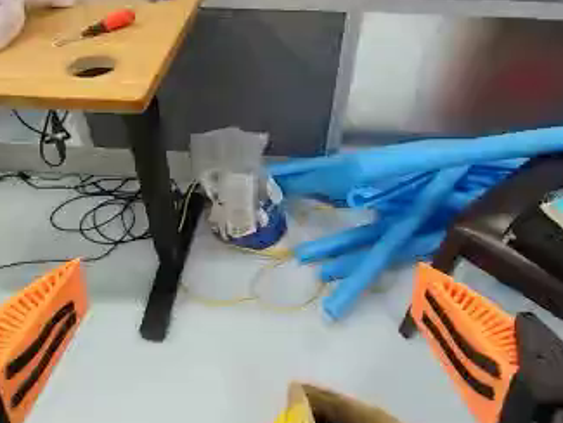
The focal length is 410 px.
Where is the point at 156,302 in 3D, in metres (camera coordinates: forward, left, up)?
(1.090, 0.333, -0.240)

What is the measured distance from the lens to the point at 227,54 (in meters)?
1.172

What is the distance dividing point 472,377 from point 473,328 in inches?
0.51

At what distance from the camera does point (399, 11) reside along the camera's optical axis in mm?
1104

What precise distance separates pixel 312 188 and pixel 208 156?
1.104ft

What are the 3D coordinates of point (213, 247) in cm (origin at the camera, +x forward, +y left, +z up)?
(128.6, 21.4, -10.9)

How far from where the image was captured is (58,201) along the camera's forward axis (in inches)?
54.39

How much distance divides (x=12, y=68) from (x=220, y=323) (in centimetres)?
76.5

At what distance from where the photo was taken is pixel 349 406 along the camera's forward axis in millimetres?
687

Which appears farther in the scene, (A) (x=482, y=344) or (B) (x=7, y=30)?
(B) (x=7, y=30)

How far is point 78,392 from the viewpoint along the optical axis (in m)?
0.948

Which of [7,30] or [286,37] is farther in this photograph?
[286,37]

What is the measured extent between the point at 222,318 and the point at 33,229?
701 millimetres

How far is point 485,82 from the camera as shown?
1.234 metres

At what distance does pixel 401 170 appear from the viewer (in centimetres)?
100.4

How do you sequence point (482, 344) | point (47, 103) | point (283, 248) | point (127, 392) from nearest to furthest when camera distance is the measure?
point (482, 344) < point (47, 103) < point (127, 392) < point (283, 248)

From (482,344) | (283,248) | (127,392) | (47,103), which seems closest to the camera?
(482,344)

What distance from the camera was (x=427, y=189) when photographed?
115.2cm

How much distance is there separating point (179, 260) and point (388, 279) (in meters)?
0.608

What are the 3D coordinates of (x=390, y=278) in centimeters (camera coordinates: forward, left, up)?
(125.3, -31.3, -19.2)

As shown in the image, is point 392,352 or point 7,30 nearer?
point 7,30

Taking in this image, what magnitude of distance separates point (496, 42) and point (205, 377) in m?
1.165

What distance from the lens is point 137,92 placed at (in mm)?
568
